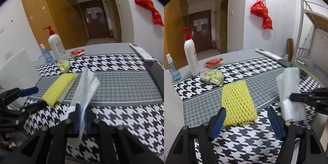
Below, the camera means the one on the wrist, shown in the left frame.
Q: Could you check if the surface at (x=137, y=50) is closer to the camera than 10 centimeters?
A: no
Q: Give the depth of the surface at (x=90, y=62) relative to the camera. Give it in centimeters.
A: Around 29.7 centimeters.
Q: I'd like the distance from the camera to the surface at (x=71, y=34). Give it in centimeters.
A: The camera is 169.5 centimeters from the surface at (x=71, y=34).
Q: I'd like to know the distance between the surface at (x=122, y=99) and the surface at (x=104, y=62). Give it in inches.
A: I'd say 6.4 inches.
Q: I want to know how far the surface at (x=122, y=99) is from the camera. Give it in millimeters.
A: About 154 millimeters.
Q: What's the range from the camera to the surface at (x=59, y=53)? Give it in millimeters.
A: 364 millimeters from the camera.
